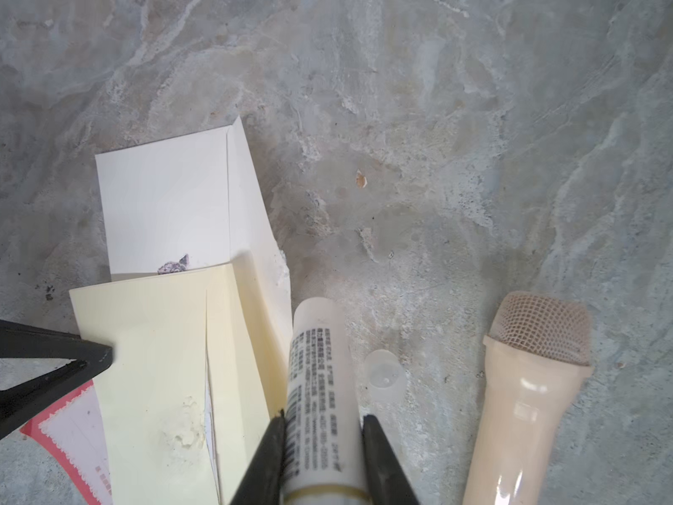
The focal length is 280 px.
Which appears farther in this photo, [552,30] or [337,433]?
[552,30]

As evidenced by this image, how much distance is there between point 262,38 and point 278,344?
21.4 cm

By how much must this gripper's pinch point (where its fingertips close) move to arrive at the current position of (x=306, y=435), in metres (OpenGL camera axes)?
(0.000, 0.010, 0.017)

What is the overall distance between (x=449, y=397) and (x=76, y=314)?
10.90 inches

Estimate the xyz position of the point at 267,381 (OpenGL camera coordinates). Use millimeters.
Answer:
(-51, -88, -198)

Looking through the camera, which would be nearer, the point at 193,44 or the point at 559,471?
the point at 559,471

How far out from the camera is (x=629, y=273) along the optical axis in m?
0.195

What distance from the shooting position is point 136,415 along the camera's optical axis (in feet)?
0.650

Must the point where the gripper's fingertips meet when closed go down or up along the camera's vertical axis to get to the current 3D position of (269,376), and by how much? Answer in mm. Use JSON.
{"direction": "down", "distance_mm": 28}

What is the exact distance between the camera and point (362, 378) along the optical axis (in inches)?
7.72

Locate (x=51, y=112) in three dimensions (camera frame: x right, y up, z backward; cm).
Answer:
(-23.3, 10.7, -22.3)

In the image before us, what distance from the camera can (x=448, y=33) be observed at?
0.699 feet

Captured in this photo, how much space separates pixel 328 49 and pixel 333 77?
20 millimetres

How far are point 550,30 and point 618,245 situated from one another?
0.140 meters

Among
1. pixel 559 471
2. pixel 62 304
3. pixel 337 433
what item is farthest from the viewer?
pixel 62 304

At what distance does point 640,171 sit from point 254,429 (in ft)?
0.999

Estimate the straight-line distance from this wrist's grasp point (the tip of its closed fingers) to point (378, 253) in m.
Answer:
0.130

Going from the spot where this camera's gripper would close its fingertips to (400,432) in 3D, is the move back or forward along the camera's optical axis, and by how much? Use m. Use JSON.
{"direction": "forward", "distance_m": 0.102}

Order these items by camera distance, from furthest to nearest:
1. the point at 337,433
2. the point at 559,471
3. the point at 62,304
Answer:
1. the point at 62,304
2. the point at 559,471
3. the point at 337,433

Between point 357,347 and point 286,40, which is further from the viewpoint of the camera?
point 286,40

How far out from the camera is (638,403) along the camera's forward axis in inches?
7.37

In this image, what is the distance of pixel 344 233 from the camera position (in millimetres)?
205

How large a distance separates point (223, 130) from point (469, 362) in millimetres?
236

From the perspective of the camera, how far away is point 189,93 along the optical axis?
0.219m

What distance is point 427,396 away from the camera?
0.193m

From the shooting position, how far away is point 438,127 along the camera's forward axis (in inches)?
8.20

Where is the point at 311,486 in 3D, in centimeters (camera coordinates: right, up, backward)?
(-0.6, -5.1, -6.3)
